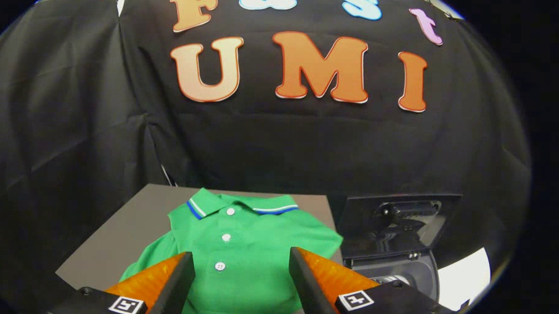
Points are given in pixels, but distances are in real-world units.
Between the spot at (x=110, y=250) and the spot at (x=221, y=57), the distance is 33.8 in.
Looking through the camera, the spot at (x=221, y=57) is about 29.2 in away.
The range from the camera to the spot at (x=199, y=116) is 34.7 in.
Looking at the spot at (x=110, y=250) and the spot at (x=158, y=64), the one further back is the spot at (x=158, y=64).
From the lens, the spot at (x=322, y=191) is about 39.4 in away.
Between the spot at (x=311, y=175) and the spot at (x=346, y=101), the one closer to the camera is the spot at (x=346, y=101).
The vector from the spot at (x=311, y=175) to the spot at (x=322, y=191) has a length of 4.8 in.
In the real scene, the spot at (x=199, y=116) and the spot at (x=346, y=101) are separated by 26.3 in, point to point.
